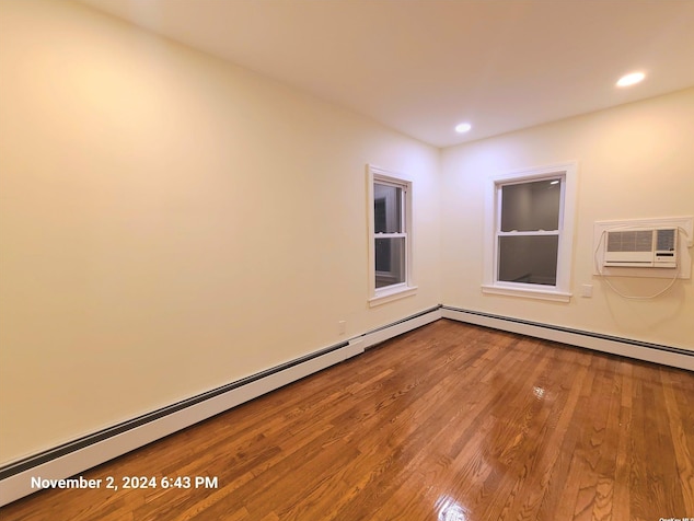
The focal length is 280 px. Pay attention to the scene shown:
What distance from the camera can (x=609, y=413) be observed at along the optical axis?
1978mm

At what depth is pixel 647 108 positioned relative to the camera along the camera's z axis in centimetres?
263

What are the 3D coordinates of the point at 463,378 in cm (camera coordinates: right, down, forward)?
(105, 105, 250)

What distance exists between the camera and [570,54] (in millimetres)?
1981

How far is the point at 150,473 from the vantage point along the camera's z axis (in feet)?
5.09

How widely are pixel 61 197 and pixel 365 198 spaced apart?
2.33m

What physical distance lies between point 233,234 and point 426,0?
1.85 metres

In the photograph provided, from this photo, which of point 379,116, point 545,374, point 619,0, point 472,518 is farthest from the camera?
point 379,116

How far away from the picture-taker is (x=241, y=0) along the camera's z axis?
150cm

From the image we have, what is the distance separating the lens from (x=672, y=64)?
210cm

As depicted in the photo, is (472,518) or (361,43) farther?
(361,43)

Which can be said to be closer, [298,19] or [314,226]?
[298,19]

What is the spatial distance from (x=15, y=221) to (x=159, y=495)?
1.53 meters

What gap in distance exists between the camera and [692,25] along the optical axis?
1.72m

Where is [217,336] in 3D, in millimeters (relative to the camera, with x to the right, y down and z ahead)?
(-945, 555, 2049)

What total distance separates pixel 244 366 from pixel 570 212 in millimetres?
3657

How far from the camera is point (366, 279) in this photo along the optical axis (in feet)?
10.2

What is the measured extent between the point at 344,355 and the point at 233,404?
112 cm

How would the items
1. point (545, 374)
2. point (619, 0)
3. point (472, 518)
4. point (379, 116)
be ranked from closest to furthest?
point (472, 518)
point (619, 0)
point (545, 374)
point (379, 116)

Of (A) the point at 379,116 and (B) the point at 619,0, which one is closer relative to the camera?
(B) the point at 619,0

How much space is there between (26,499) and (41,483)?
72 millimetres

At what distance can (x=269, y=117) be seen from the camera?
88.9 inches

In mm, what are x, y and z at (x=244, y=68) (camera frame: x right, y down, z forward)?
(-767, -1443, 2117)
